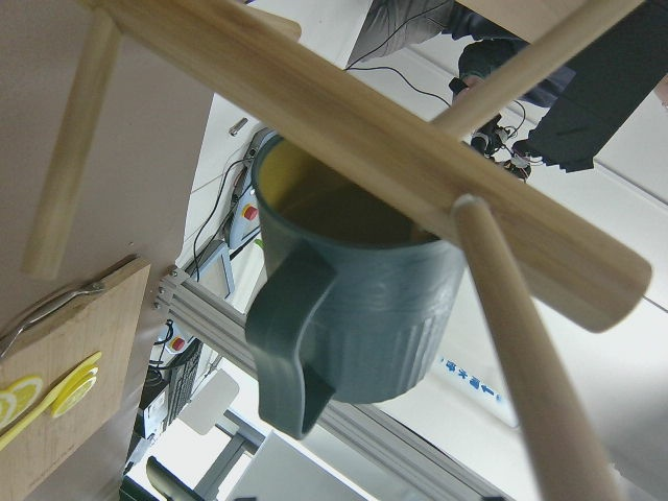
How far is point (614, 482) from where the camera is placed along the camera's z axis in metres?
0.070

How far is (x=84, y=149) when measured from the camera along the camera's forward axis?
5.51 inches

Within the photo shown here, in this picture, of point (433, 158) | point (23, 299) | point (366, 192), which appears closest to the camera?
point (433, 158)

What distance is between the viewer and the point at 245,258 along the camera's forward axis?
50.00 inches

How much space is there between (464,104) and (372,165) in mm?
37

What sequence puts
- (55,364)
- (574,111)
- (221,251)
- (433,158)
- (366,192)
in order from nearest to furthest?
(433,158)
(366,192)
(55,364)
(574,111)
(221,251)

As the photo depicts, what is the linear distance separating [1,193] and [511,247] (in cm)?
32.3

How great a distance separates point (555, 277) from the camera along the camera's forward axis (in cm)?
12.2

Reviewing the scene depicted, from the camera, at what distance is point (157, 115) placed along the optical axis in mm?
412

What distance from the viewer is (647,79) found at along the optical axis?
2.632 feet

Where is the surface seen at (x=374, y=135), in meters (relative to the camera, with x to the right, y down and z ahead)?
(0.010, -0.031, 0.127)

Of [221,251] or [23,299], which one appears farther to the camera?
[221,251]

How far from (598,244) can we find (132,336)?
23.10 inches

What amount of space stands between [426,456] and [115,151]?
46.5 cm

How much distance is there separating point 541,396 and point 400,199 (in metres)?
0.066

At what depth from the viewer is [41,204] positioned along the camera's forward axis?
0.448 ft

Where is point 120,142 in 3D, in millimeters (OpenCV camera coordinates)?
(-172, -90, 391)

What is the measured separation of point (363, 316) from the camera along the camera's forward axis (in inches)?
6.23

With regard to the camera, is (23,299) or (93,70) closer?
(93,70)

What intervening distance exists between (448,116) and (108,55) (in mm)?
100

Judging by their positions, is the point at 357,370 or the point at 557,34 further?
the point at 357,370

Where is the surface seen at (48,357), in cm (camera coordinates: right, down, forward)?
(-26.8, 9.7, 45.3)

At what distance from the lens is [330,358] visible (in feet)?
0.583
